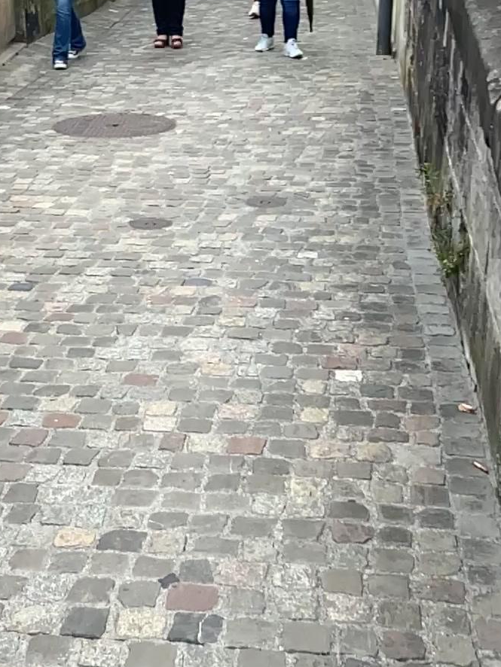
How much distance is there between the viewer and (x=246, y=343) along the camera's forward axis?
376 cm

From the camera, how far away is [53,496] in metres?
2.85

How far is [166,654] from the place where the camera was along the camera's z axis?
2.28m

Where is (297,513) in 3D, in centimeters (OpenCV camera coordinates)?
(11, 42, 279)

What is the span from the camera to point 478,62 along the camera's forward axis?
3003 millimetres

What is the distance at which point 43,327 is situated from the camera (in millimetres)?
3896

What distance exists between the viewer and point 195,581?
252cm

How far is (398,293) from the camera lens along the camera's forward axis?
13.7ft

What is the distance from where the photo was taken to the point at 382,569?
2.57m

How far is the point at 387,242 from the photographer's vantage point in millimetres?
4730
